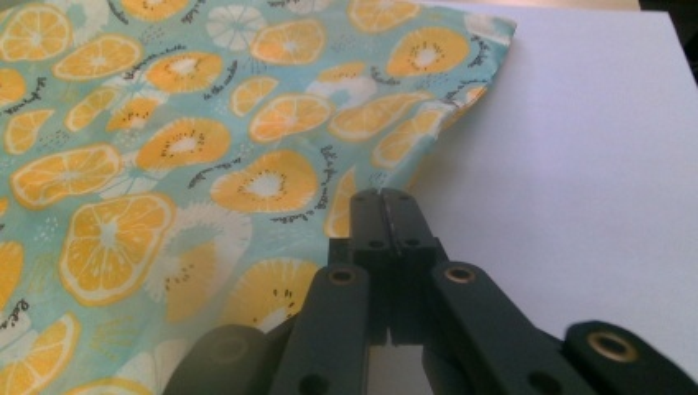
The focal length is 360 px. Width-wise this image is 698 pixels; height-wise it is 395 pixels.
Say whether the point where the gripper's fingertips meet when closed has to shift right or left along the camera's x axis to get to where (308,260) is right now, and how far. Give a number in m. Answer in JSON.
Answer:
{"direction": "left", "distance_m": 0.021}

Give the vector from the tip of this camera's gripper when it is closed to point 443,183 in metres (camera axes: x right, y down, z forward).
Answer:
(0.034, -0.015, 0.047)

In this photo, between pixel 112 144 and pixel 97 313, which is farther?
pixel 112 144

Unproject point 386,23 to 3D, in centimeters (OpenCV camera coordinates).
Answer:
(2.3, -10.6, 21.6)

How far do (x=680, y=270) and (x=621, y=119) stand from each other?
8.1 cm

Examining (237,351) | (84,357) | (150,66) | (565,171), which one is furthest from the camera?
(150,66)

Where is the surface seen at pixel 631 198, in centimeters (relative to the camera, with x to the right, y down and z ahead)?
(11.8, 0.0, 14.7)

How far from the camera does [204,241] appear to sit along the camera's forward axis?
0.126 metres

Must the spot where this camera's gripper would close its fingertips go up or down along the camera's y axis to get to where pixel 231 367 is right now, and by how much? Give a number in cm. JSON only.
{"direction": "down", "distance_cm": 1.7}

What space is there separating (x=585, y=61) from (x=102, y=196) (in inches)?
10.27

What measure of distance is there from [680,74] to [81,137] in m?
0.323

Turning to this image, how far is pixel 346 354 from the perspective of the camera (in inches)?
2.08

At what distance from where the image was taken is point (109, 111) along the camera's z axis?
0.200m

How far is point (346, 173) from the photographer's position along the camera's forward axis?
0.152 meters

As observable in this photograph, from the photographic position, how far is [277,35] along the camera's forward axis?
8.73 inches

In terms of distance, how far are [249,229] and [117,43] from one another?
193 mm

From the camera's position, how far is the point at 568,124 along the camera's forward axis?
175 millimetres

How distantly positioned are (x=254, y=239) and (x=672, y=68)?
23.8 centimetres

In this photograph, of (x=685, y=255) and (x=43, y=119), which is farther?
(x=43, y=119)

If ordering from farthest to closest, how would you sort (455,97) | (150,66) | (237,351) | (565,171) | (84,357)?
(150,66) → (455,97) → (565,171) → (84,357) → (237,351)

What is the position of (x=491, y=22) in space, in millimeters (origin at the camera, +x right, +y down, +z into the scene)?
(87, -106, 214)

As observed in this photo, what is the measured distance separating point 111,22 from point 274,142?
0.567ft

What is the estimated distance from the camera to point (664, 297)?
0.401 ft

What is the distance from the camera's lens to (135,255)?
0.122 metres

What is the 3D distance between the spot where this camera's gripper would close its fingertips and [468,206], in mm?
57

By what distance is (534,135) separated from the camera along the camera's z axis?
0.172 meters

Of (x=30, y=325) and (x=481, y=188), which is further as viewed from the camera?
(x=481, y=188)
